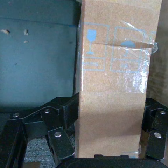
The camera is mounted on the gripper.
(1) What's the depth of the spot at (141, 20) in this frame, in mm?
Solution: approximately 109 mm
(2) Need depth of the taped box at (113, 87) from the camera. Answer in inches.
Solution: approximately 4.6 in
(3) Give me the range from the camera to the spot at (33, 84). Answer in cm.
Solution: approximately 32.6 cm
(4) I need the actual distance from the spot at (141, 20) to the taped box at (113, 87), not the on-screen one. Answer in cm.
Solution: approximately 5.3 cm
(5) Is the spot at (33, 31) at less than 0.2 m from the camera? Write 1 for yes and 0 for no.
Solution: 0
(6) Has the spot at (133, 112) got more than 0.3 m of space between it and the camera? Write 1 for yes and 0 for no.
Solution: 0
